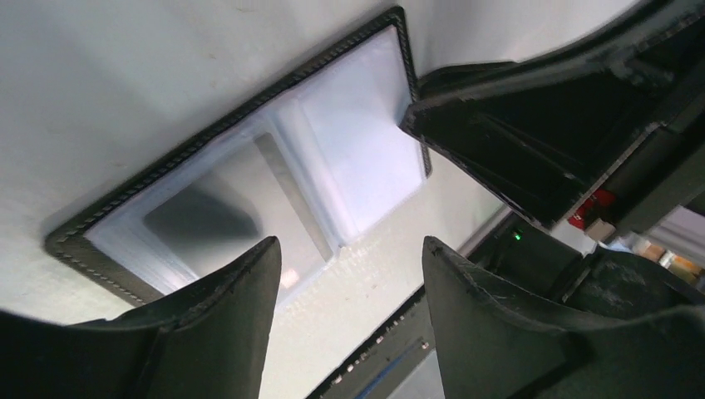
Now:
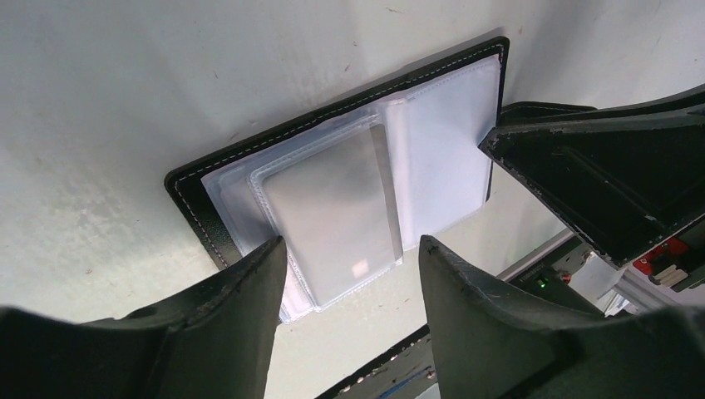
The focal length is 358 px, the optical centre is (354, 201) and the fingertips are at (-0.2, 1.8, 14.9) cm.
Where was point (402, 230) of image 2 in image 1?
[332, 228]
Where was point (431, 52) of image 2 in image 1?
[313, 43]
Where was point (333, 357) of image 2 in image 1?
[313, 355]
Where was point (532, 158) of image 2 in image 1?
[451, 130]
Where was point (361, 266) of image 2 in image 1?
[289, 276]
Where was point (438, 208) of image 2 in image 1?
[375, 194]
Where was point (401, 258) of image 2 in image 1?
[334, 256]
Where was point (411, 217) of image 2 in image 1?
[346, 211]
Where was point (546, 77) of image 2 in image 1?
[462, 35]
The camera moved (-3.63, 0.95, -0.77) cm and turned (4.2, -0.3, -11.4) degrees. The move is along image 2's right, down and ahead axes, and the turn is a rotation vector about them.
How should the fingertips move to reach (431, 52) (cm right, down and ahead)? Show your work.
Match in image 1: (313, 43)
Lens distortion: small
With the camera's turn undone = (313, 43) rotated by (-4.2, 0.3, 11.4) degrees = (345, 69)
Parallax in x = 345 - 431 = -86 px
Pixels from centre = 345 - 354 = -9 px
Depth = (focal length * move right - pixels from centre * move ahead) / parallax = (358 * (-3.63) - (-9) * (-0.77)) / (-86) = (-1299.54 - 6.93) / (-86) = -1306.47 / (-86) = 15.2 cm
Right of the camera = (x - centre x) * depth / focal length = (431 - 354) * 15.2 / 358 = 3.3 cm
Down from the camera = (y - centre y) * depth / focal length = (52 - 201) * 15.2 / 358 = -6.3 cm
From the fingertips = (right, down, depth) - fingertips = (3.3, -6.3, 15.2) - (-0.2, 1.8, 14.9) = (3.5, -8.1, 0.3) cm
Would closing now pinch that exact spot? no
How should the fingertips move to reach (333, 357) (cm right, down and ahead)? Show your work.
Match in image 1: (313, 355)
Lens distortion: small
With the camera's turn undone = (313, 355) rotated by (-4.2, 0.3, 11.4) degrees = (280, 375)
Parallax in x = 280 - 333 = -53 px
Pixels from centre = 280 - 354 = -74 px
Depth = (focal length * move right - pixels from centre * move ahead) / parallax = (358 * (-3.63) - (-74) * (-0.77)) / (-53) = (-1299.54 - 56.98) / (-53) = -1356.52 / (-53) = 25.6 cm
Right of the camera = (x - centre x) * depth / focal length = (333 - 354) * 25.6 / 358 = -1.5 cm
Down from the camera = (y - centre y) * depth / focal length = (357 - 201) * 25.6 / 358 = 11.2 cm
From the fingertips = (right, down, depth) - fingertips = (-1.5, 11.2, 25.6) - (-0.2, 1.8, 14.9) = (-1.3, 9.4, 10.7) cm
Would closing now pinch that exact spot? no
